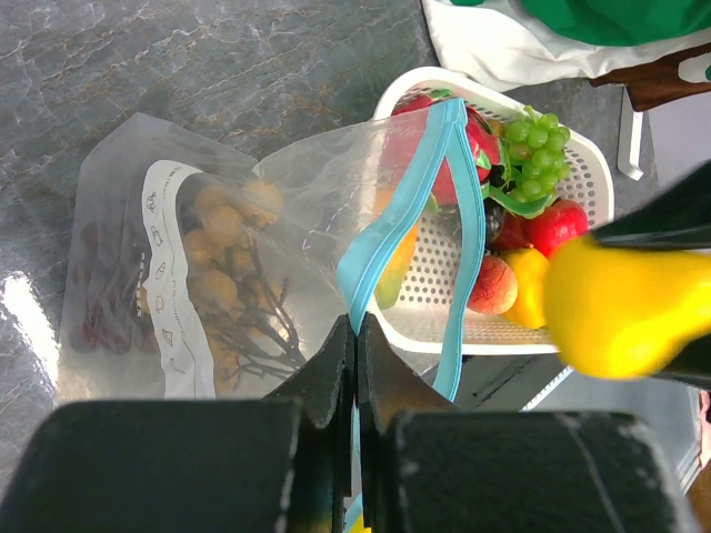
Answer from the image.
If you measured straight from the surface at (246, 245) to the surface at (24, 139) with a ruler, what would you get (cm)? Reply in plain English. That's roughly 16.1 centimeters.
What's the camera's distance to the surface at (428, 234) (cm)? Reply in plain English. About 46.8 centimeters from the camera.
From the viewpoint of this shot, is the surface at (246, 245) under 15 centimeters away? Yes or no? No.
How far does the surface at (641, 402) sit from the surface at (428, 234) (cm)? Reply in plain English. About 59.2 centimeters.
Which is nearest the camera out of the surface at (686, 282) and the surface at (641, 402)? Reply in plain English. That would be the surface at (686, 282).
